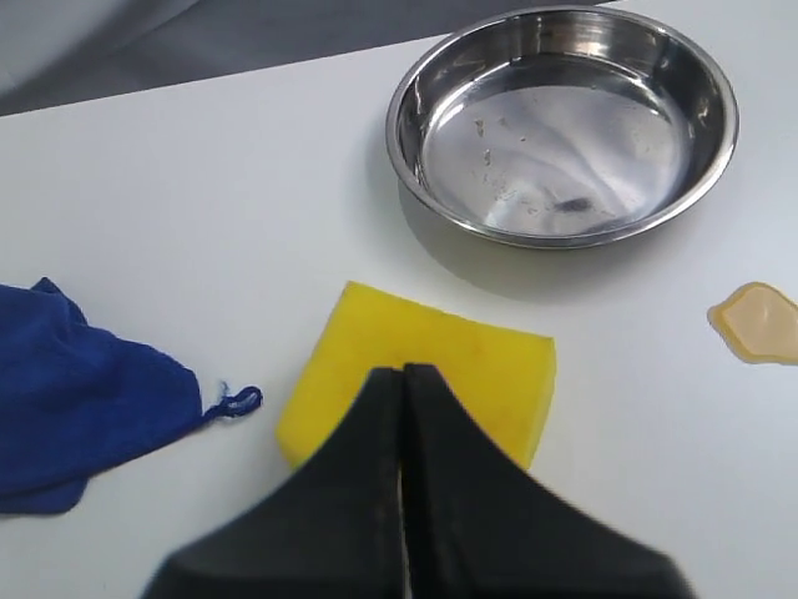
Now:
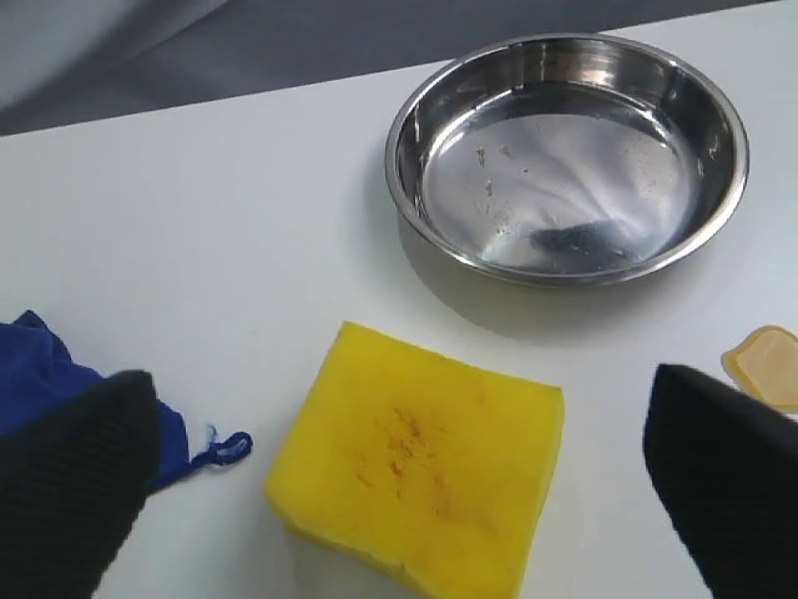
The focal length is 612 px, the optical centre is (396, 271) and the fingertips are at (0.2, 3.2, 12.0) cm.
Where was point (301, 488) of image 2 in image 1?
[309, 430]
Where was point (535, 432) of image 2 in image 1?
[528, 378]
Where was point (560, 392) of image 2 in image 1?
[552, 341]
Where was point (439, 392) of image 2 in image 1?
[439, 344]
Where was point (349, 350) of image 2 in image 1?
[353, 307]
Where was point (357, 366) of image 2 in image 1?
[360, 322]
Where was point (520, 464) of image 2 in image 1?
[513, 409]
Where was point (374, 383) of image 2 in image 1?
[377, 337]
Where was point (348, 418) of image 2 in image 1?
[353, 368]
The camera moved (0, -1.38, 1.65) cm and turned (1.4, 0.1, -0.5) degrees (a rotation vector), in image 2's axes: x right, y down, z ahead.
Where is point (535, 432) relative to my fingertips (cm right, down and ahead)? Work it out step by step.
Same point in image 1: (528, 378)
Lens distortion: small
With the camera's turn undone = (528, 378) rotated by (-1.4, -0.1, 0.5) degrees = (526, 395)
Parallax in y = 395 - 432 = -37 px
Pixels from centre = 395 - 271 = 124 px
Depth = (focal length · move down - pixels from centre · move ahead) / parallax = (612 · (-1.38) - 124 · 1.65) / (-37) = (-844.56 - 204.6) / (-37) = -1049.16 / (-37) = 28.4 cm
Right of the camera = (x - centre x) · depth / focal length = (535 - 396) · 28.4 / 612 = 6.5 cm
Down from the camera = (y - centre y) · depth / focal length = (432 - 271) · 28.4 / 612 = 7.5 cm
From the fingertips = (right, down, depth) - fingertips = (6.5, 7.5, 28.4) - (0.2, 3.2, 12.0) = (6.3, 4.3, 16.4) cm
Between the fingers? no
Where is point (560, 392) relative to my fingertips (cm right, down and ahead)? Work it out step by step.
Same point in image 1: (552, 341)
Lens distortion: small
With the camera's turn undone = (552, 341) rotated by (-1.4, -0.1, 0.5) degrees = (551, 358)
Parallax in y = 358 - 392 = -34 px
Pixels from centre = 358 - 271 = 87 px
Depth = (focal length · move down - pixels from centre · move ahead) / parallax = (612 · (-1.38) - 87 · 1.65) / (-34) = (-844.56 - 143.55) / (-34) = -988.11 / (-34) = 29.1 cm
Right of the camera = (x - centre x) · depth / focal length = (560 - 396) · 29.1 / 612 = 7.8 cm
Down from the camera = (y - centre y) · depth / focal length = (392 - 271) · 29.1 / 612 = 5.8 cm
From the fingertips = (right, down, depth) - fingertips = (7.8, 5.8, 29.1) - (0.2, 3.2, 12.0) = (7.6, 2.6, 17.1) cm
Between the fingers? no
